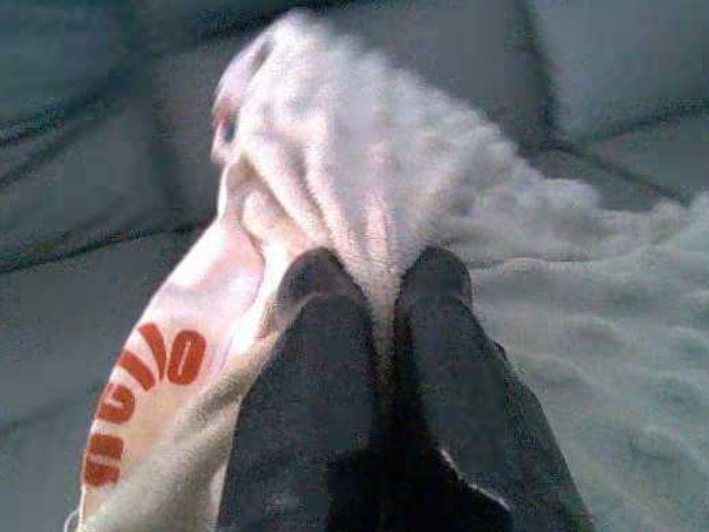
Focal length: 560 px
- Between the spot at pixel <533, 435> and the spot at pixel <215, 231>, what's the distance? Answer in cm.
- 10 cm
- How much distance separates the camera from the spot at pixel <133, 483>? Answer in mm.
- 79 mm
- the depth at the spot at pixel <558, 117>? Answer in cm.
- 81 cm
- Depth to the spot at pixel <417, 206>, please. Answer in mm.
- 107 mm
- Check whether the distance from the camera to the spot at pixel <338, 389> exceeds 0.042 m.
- yes
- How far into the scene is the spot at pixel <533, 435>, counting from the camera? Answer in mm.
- 62 mm
